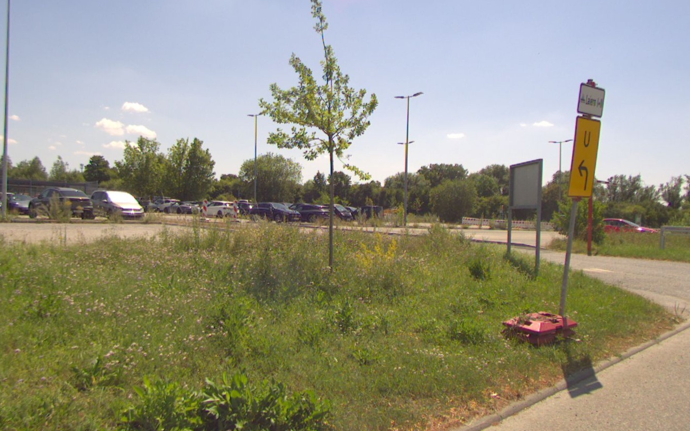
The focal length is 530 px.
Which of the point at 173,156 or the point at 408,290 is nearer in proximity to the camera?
the point at 408,290

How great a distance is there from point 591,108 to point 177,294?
5234mm

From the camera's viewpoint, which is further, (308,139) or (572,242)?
(572,242)

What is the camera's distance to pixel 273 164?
76094 mm

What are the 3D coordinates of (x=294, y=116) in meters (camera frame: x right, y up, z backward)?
(-0.83, 1.55, -8.49)

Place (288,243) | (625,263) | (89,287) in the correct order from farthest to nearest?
(625,263)
(288,243)
(89,287)

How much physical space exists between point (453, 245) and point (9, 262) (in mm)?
9697

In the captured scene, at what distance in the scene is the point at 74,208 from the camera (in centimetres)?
2423

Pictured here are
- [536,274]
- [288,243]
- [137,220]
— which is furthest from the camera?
[137,220]

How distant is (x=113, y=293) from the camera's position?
5553mm

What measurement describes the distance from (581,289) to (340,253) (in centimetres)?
419

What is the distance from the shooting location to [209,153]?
64283 mm

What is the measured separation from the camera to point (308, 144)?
28.4 ft

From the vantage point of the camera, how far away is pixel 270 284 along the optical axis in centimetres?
711

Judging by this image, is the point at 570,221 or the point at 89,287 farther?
the point at 570,221

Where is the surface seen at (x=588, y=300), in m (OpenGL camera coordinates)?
(3.69, -1.25, -8.60)

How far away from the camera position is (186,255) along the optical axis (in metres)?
8.39

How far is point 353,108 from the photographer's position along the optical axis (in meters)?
7.85

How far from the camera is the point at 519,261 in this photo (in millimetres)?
11578

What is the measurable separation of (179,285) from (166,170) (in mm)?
60435

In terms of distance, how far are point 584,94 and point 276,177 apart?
224 feet

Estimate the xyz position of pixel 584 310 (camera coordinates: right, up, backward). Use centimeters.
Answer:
(331, -128, -782)

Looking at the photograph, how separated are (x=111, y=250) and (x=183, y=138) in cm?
5909
